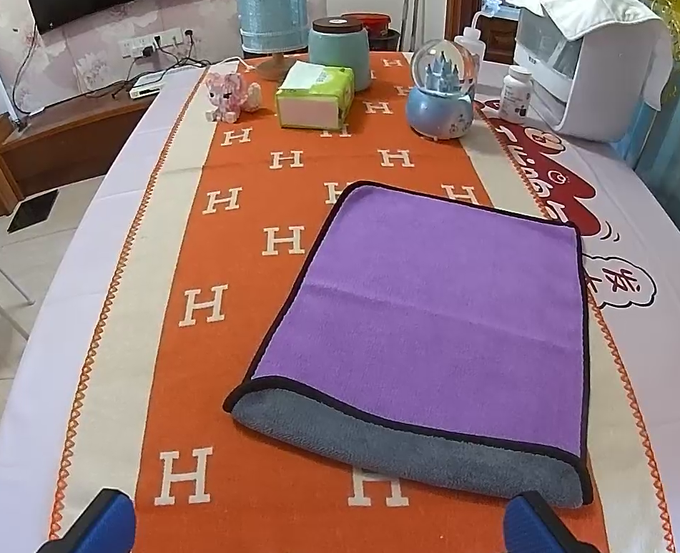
Input: Which one's further back, pixel (x=321, y=49) or pixel (x=69, y=360)?
Output: Pixel (x=321, y=49) is further.
Input: In terms of distance from the camera, does pixel (x=109, y=37) exceed pixel (x=47, y=398)?
Output: yes
Input: If I'm looking through this camera, how far away is pixel (x=474, y=386) (mm)?
Output: Estimated at 351 mm.
Input: pixel (x=155, y=328) further than 200 mm from cam
Output: yes
Input: I want to know how far pixel (x=32, y=486) is from the camera. Give it in mm.
Output: It's 283 mm away.
Input: Between pixel (x=109, y=37) and pixel (x=474, y=386), what's the distance (mm)?
Output: About 2426 mm, straight-line.
